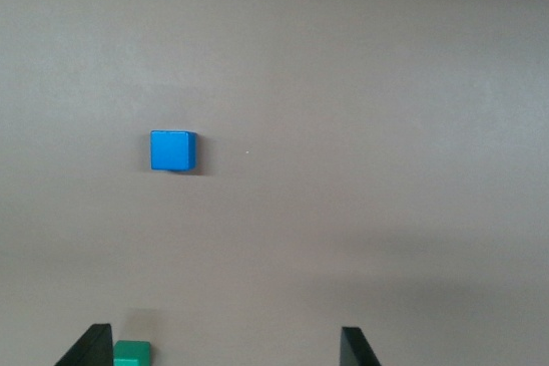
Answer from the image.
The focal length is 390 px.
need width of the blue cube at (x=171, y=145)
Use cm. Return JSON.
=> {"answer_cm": 5.7}
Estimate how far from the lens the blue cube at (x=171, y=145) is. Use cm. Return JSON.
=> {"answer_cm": 49.4}
